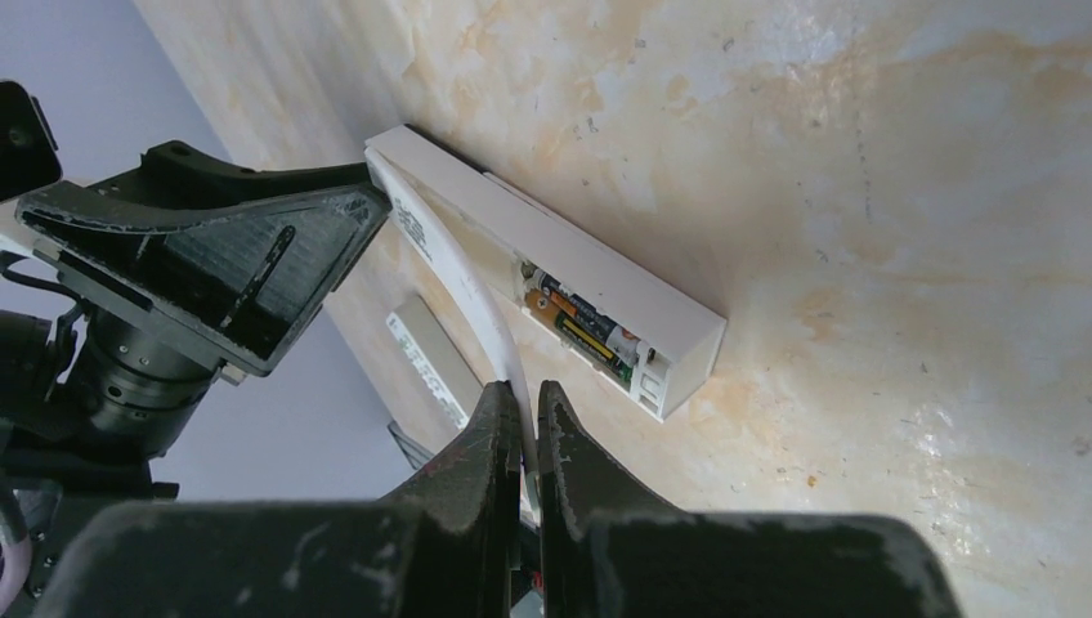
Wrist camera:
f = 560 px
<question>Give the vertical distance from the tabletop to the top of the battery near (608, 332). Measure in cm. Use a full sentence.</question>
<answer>Measured up from the tabletop, the highest point of the battery near (608, 332) is at 2.4 centimeters.</answer>
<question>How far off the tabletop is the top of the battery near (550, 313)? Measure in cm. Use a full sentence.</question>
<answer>The top of the battery near (550, 313) is 2.6 centimeters above the tabletop.</answer>
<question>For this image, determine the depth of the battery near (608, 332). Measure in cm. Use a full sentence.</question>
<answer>From the lens, the battery near (608, 332) is about 15.4 centimeters away.</answer>
